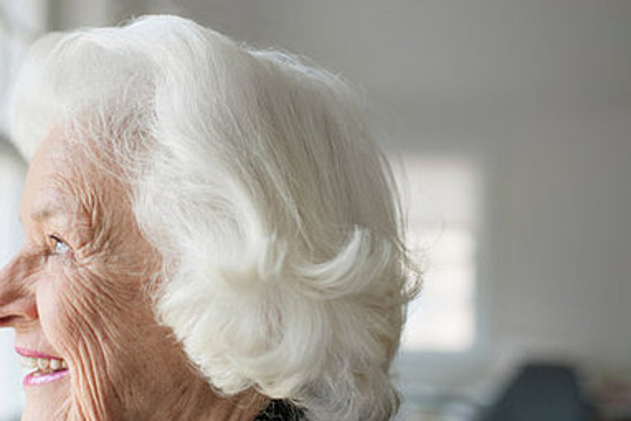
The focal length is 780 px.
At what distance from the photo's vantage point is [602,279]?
4783 mm

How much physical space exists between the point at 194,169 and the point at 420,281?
1.05ft

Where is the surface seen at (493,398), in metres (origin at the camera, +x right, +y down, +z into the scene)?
(0.93, 0.99, 4.17)

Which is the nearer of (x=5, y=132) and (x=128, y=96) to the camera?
(x=128, y=96)

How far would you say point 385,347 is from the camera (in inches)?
34.8

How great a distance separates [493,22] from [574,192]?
1.13 meters

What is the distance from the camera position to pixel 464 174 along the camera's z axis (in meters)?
4.83

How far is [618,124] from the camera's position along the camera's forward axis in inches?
191

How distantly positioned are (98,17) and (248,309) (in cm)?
230

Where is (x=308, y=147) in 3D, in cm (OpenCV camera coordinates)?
(-1, -7, 83)

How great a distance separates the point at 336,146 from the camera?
2.83 ft

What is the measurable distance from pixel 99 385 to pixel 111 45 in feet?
1.23

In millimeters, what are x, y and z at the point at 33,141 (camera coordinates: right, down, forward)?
(-362, -90, 984)

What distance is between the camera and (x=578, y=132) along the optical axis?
4841 mm

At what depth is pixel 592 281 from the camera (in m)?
4.79

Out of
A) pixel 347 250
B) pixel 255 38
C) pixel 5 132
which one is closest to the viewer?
pixel 347 250

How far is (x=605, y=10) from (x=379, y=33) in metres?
1.32

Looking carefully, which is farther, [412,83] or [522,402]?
[412,83]

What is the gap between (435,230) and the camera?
4856mm

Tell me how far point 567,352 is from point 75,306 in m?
4.34

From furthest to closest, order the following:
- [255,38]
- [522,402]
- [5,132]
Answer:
[255,38] > [522,402] > [5,132]

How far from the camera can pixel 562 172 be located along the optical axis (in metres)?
4.83

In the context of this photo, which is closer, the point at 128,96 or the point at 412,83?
the point at 128,96
